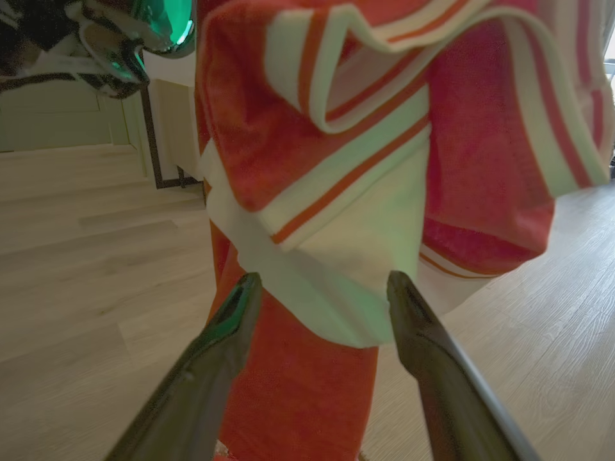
**Question:** Which one's further back, the surface at <157, 166> or the surface at <539, 404>?
**Answer:** surface at <157, 166>

**Question:** Depth reading at the surface at <528, 297>? [cm] Digits only.
**Answer:** 102.6

**Question:** Say the depth of the surface at <20, 266>. [cm] Digits only.
**Answer:** 103.5

